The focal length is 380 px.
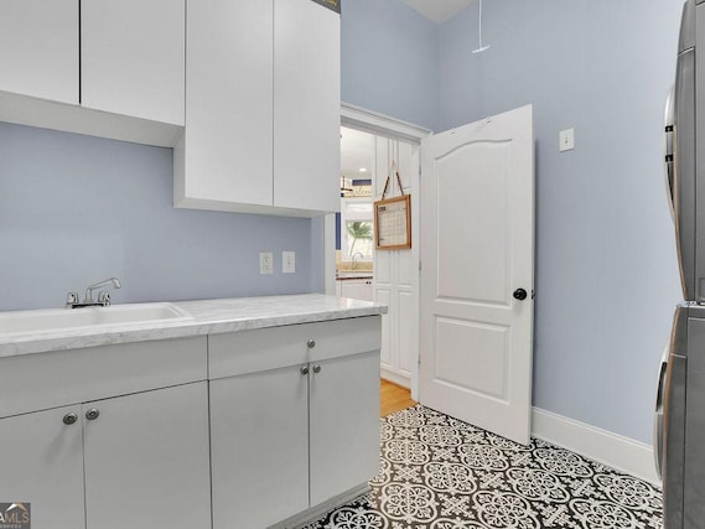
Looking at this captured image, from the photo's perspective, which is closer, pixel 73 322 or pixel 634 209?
pixel 73 322

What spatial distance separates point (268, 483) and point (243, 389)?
389mm

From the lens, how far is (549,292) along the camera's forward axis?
238 centimetres

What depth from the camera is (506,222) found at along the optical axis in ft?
7.86

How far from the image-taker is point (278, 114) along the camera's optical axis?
1779mm

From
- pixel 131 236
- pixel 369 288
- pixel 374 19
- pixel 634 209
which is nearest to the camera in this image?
pixel 131 236

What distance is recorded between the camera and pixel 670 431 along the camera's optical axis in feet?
3.09

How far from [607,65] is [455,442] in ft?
7.66

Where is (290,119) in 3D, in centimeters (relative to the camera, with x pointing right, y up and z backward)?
(-30, 70, -182)

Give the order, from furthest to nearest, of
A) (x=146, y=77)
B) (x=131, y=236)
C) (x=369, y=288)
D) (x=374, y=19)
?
(x=369, y=288) → (x=374, y=19) → (x=131, y=236) → (x=146, y=77)

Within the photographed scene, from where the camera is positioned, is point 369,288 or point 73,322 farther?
point 369,288

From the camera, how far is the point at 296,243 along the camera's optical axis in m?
2.23

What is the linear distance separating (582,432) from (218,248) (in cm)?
229

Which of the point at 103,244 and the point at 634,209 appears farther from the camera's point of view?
the point at 634,209

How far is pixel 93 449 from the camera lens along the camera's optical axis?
3.62 feet

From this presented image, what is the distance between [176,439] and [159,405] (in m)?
0.13

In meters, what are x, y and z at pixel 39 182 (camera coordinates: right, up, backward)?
(-1.26, 0.33, -1.50)

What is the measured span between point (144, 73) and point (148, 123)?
0.18 m

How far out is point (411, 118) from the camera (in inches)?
112

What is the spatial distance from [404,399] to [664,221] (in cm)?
208

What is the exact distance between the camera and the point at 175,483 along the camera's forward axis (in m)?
1.24

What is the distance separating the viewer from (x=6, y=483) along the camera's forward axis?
997mm

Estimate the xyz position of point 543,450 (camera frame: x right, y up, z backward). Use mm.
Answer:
(1124, -1095, -2248)
